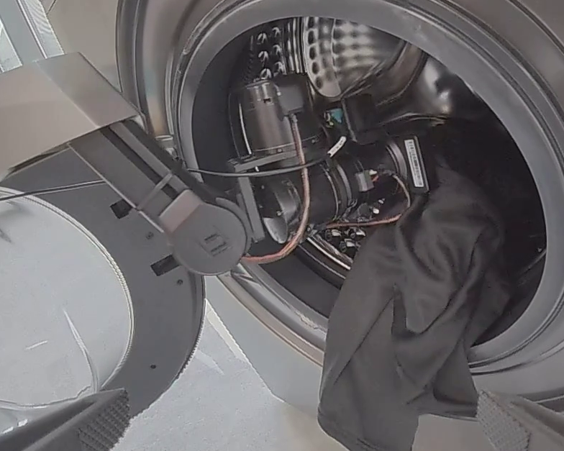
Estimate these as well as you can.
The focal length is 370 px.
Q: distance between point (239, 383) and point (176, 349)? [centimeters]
37.9 cm
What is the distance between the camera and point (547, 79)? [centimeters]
I'd estimate 12.5 cm.
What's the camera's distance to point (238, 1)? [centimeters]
19.1 cm.
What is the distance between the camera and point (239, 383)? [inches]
30.1 in from the camera.
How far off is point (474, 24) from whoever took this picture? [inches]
Close to 5.0 in.
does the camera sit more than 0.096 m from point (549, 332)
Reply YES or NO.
YES
